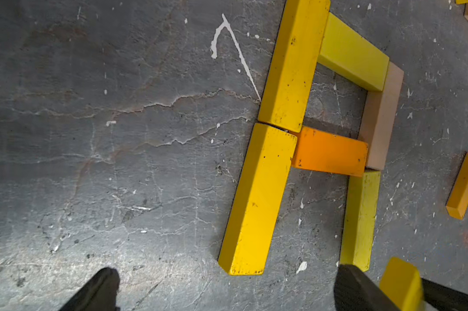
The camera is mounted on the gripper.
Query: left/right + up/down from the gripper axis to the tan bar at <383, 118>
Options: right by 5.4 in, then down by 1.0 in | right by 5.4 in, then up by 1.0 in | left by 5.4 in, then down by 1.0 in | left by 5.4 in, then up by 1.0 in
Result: right by 5.4 in, then down by 1.0 in
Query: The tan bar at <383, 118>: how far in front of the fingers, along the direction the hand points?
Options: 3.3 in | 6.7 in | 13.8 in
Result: 6.7 in
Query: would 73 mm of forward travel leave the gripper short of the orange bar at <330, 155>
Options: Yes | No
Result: Yes
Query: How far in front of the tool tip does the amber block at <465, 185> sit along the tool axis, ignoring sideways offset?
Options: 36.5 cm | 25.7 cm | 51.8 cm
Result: 25.7 cm
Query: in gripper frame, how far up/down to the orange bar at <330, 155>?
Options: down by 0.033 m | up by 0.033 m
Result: down by 0.033 m
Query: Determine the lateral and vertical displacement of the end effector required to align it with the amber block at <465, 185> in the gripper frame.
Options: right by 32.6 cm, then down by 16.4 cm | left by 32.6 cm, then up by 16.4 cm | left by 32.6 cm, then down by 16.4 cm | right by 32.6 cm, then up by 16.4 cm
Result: right by 32.6 cm, then down by 16.4 cm
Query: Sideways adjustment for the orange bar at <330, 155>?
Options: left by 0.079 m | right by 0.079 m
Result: right by 0.079 m
